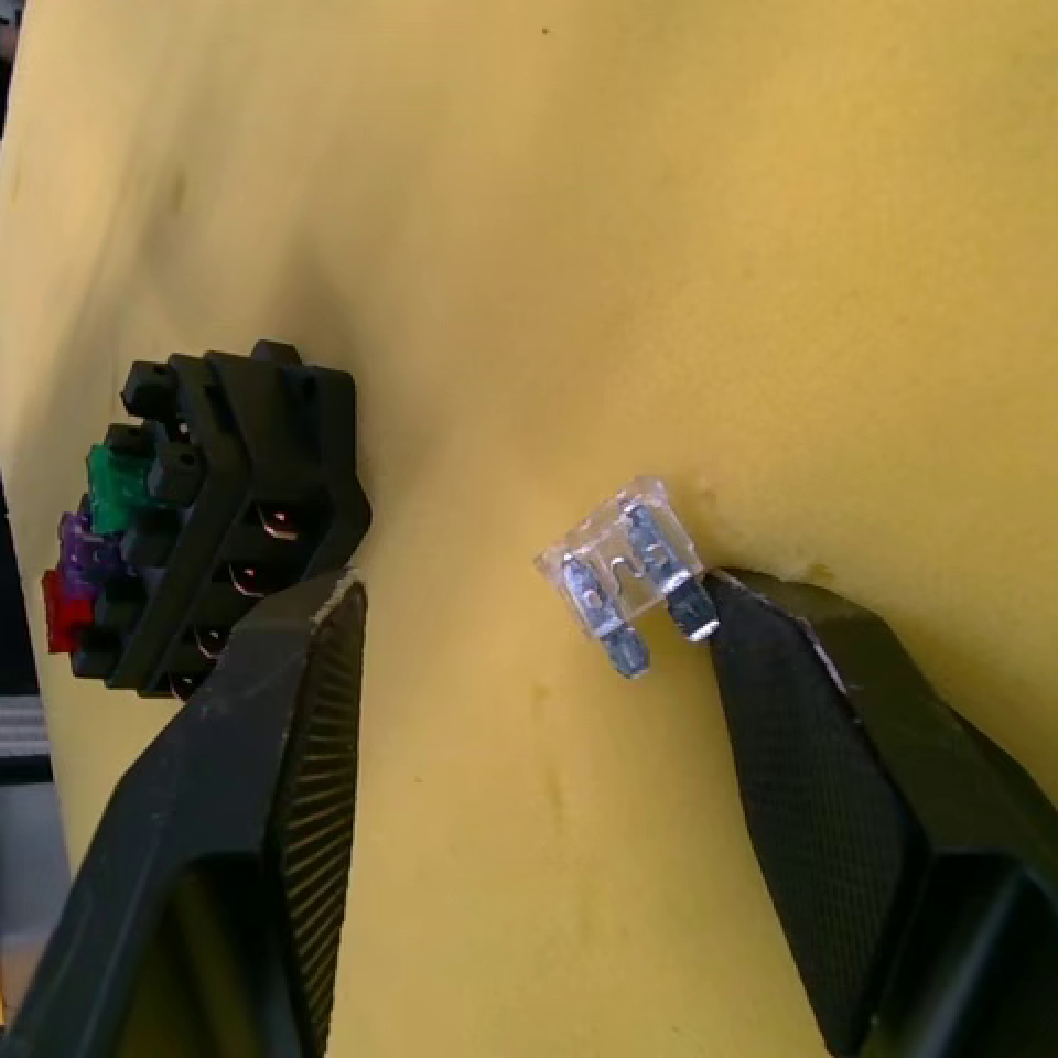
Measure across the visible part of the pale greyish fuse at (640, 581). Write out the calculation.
Real size ≈ 1.6 cm
Edges: (583, 625), (691, 543)
Size in the image = √((691 − 583)² + (625 − 543)²) = 136 px
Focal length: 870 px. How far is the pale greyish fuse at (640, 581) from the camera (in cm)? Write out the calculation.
Distance = focal length × real size ÷ size in the image = 870 × 1.6 ÷ 136 = 10.2 cm
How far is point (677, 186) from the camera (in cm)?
10.2
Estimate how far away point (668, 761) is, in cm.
9.9
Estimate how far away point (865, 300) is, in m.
0.085
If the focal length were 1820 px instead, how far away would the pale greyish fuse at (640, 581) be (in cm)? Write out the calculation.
Distance = focal length × real size ÷ size in the image = 1820 × 1.6 ÷ 136 = 21.4 cm
